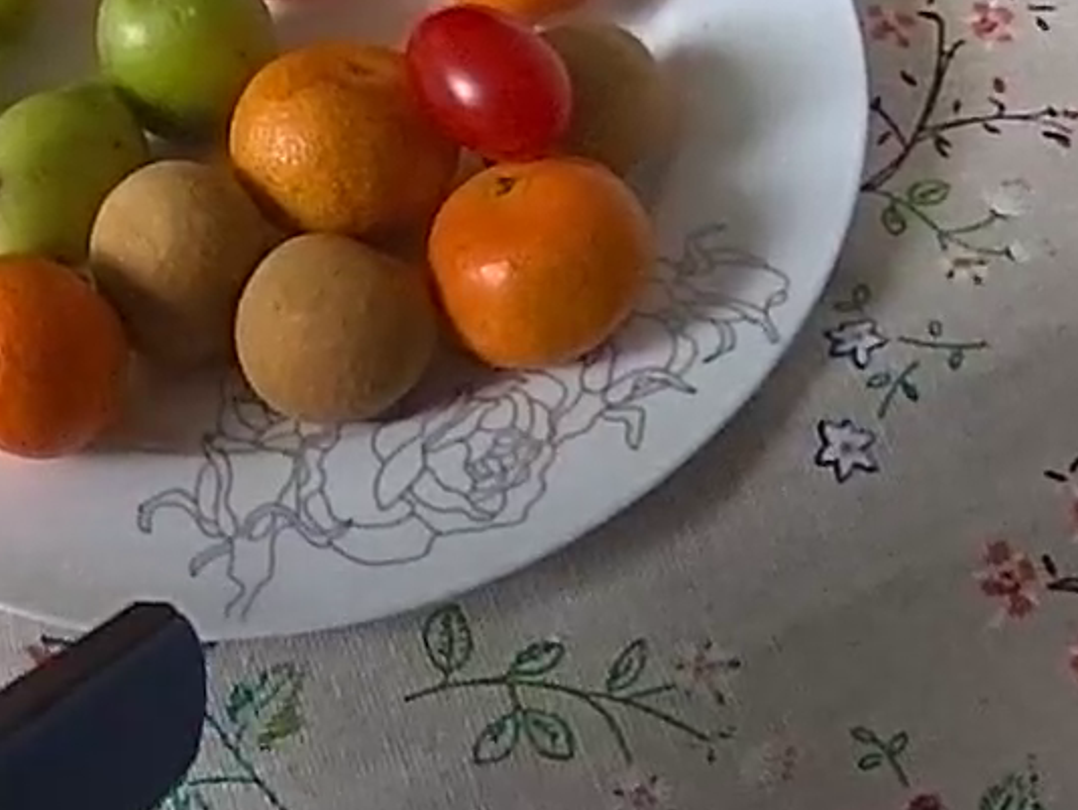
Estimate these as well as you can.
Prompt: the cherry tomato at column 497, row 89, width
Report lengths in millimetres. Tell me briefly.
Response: I'd estimate 27 millimeters.

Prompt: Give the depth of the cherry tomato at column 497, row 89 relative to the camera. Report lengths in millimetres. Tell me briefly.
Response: Estimated at 214 millimeters.

